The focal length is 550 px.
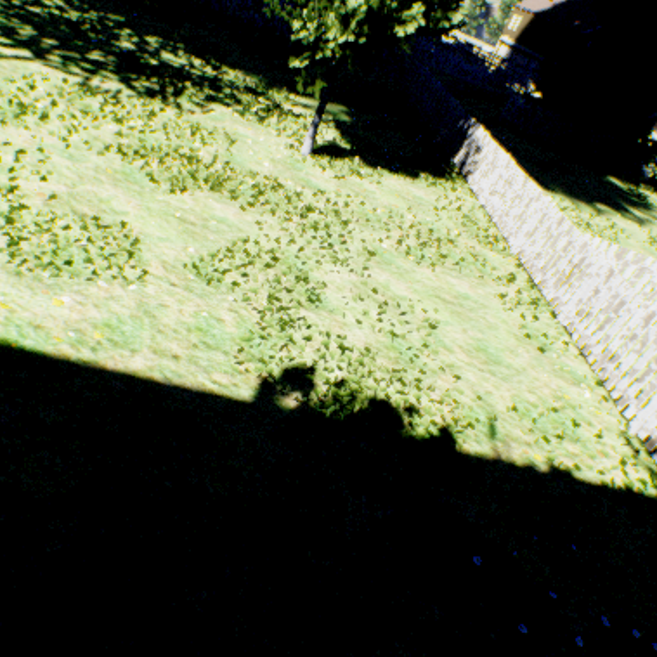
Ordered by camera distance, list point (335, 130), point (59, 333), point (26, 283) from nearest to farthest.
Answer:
point (59, 333) → point (26, 283) → point (335, 130)

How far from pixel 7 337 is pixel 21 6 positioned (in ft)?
39.2

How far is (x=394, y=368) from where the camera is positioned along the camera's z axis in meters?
6.57

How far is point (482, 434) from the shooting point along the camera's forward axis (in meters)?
6.18

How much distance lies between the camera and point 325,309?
705cm

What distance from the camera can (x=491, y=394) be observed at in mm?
6887

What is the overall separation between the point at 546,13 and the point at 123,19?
5977 cm

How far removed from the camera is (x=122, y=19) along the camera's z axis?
15533 millimetres

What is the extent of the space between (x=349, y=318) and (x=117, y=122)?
5.55 metres

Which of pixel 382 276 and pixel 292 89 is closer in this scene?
pixel 382 276

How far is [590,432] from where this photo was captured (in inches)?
276

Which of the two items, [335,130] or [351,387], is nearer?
[351,387]

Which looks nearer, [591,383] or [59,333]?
[59,333]

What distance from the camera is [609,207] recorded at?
19131 millimetres

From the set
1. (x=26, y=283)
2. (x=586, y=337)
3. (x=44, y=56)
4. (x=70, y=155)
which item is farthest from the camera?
(x=44, y=56)

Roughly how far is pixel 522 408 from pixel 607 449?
115 centimetres

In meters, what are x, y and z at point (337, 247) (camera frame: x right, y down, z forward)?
(0.14, -1.28, 8.63)

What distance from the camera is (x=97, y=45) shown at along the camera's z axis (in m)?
12.9

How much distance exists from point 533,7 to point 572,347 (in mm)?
69950

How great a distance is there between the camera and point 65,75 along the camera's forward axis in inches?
427

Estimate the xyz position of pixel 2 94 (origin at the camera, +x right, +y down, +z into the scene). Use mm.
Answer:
(-5009, -3607, 8499)

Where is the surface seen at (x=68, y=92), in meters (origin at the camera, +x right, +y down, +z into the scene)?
(-4.43, -4.03, 9.41)

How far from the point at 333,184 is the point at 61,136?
4.84 m
